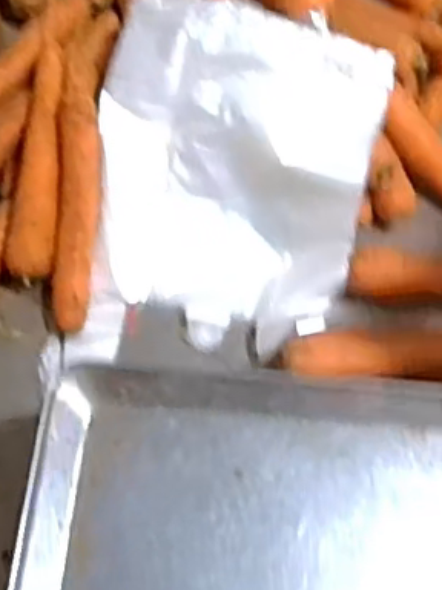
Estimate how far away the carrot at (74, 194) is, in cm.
67.1
